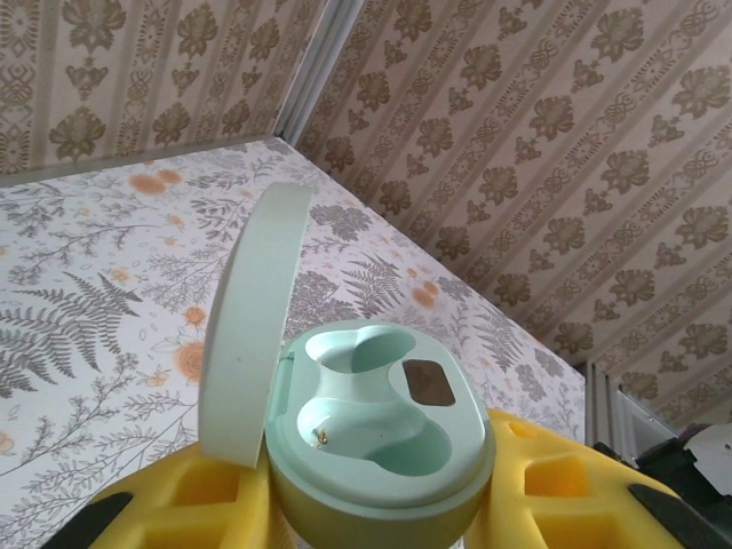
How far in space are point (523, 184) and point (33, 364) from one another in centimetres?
70.3

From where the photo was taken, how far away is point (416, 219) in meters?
0.859

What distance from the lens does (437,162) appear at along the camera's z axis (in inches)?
31.67

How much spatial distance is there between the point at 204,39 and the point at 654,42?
62.1cm

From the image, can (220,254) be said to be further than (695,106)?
No

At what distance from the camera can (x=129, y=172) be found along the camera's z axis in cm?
55.1

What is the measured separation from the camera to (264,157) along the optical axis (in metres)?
0.757

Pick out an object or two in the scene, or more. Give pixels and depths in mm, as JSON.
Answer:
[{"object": "mint charging case", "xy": [382, 430], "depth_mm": 79}]

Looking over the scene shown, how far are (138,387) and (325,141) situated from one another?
0.638 metres

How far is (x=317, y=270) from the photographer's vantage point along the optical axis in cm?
60.2

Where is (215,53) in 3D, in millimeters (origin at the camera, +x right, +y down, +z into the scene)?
(-216, -311, 619)

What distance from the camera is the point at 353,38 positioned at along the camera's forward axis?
788mm

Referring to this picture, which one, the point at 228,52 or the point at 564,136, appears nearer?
the point at 228,52

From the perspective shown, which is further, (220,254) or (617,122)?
(617,122)

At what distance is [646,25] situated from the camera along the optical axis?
2.025ft

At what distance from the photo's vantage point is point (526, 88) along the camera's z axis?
2.309 ft

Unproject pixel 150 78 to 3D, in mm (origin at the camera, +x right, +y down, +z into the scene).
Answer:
(-275, -247, 553)

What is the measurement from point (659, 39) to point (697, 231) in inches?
11.30
